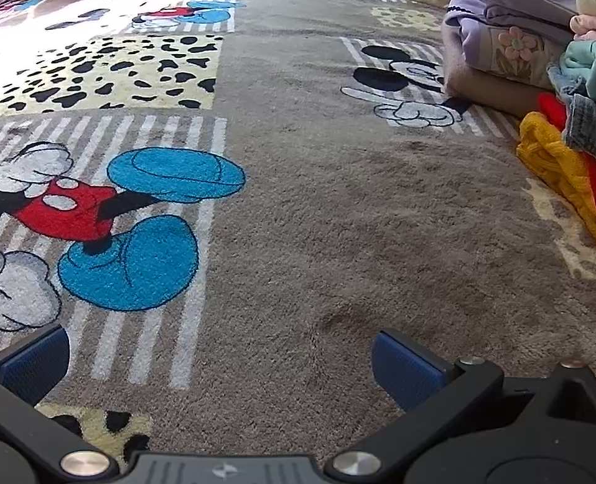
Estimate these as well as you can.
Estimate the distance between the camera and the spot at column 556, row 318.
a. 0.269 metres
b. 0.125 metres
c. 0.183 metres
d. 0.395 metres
a
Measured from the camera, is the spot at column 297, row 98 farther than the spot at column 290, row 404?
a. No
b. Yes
b
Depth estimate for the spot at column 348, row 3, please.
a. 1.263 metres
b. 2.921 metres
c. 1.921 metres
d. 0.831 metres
d
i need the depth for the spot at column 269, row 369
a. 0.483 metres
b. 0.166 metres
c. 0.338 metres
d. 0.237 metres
d
